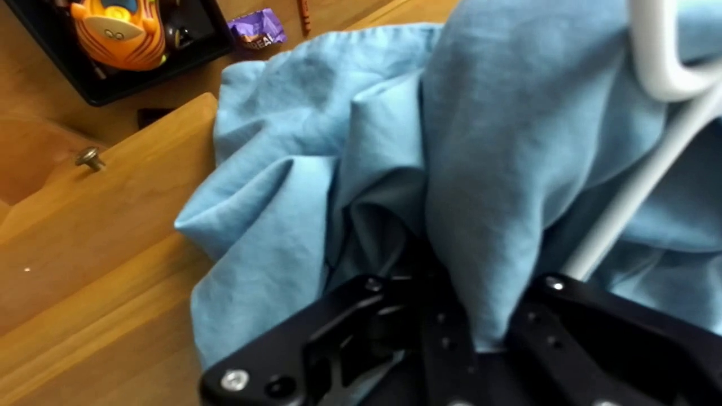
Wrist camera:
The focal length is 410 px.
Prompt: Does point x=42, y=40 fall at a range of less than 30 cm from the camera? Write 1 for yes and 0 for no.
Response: 0

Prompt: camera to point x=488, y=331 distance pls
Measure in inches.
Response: 4.0 in

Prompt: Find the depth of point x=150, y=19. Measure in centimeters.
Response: 40.6 cm

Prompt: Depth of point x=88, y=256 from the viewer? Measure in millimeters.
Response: 184 mm

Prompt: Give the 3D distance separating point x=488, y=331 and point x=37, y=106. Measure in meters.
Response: 0.566 m

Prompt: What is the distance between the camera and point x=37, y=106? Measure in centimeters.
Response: 47.2 cm

